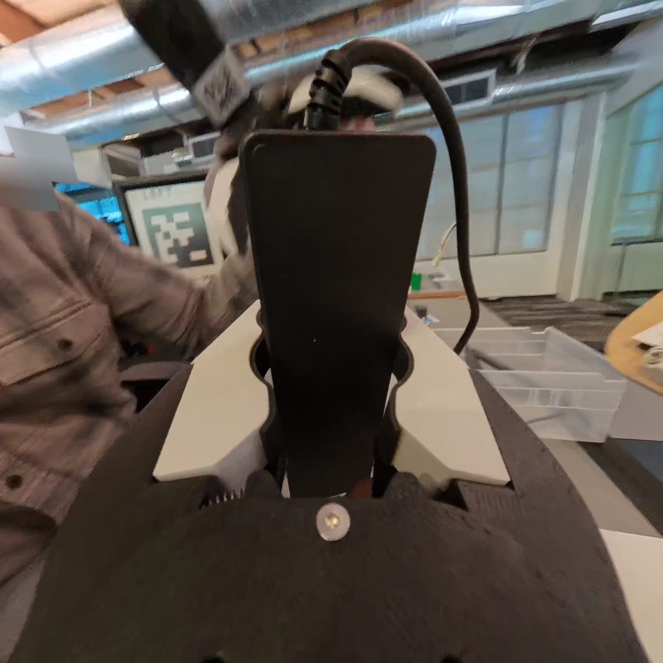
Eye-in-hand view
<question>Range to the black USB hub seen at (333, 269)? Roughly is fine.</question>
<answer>8 cm.</answer>
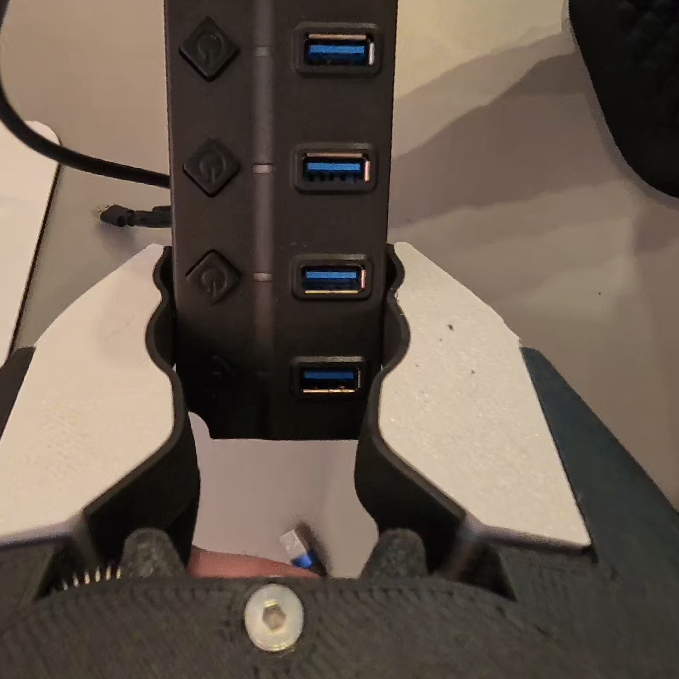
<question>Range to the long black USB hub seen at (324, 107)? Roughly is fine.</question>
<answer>9 cm.</answer>
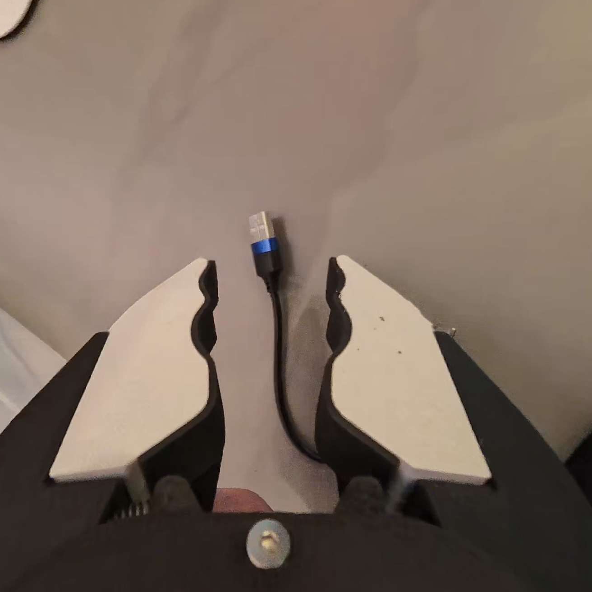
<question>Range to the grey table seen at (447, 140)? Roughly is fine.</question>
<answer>15 cm.</answer>
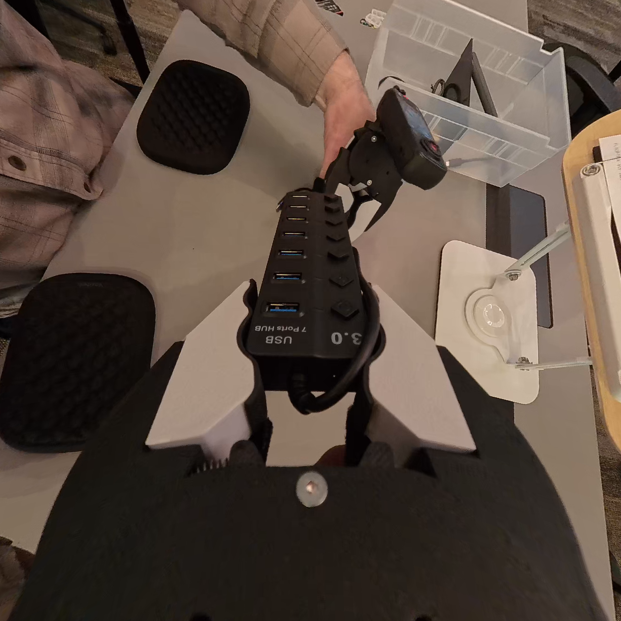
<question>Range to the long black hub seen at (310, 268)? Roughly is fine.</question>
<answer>12 cm.</answer>
